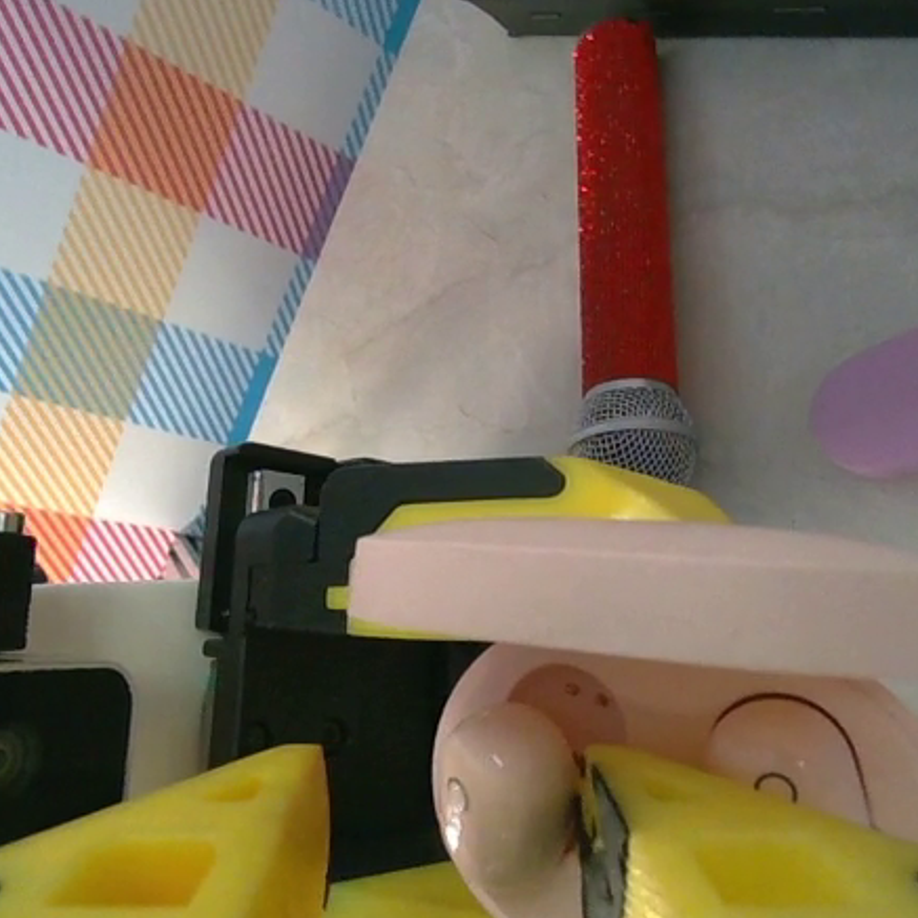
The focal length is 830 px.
Assuming the red microphone at x=635, y=427 and the earbud at x=505, y=763 were identical in real size, which would cover more pixels, the red microphone at x=635, y=427 or the earbud at x=505, y=763?
the earbud

In a depth map from this camera where larger values mean farther, would the earbud at x=505, y=763 have a smaller value than the red microphone at x=635, y=427?
yes

